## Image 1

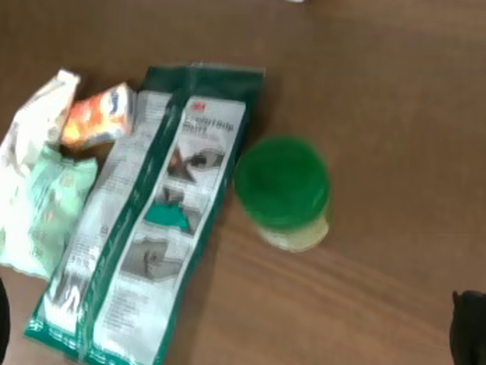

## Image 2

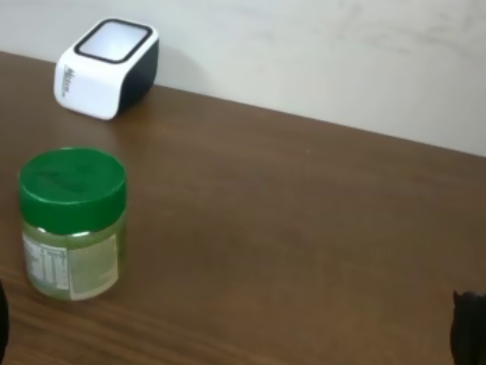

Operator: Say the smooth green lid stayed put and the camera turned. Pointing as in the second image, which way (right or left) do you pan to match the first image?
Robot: left
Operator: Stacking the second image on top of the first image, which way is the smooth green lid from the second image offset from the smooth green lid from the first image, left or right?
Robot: left
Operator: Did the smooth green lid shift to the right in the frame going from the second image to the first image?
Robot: yes
